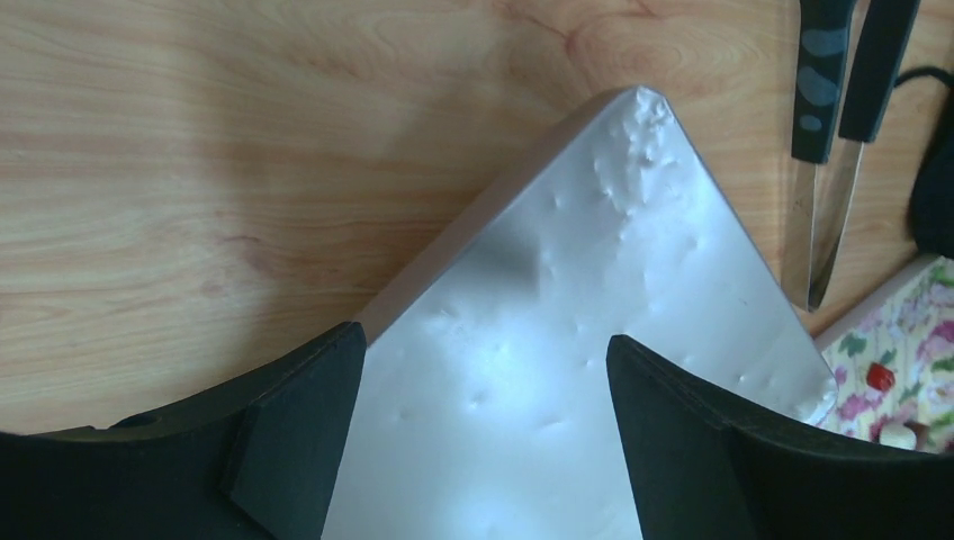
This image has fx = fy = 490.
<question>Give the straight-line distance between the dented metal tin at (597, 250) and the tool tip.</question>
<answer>The separation between the fingertips and the dented metal tin measures 5.4 cm.</answer>
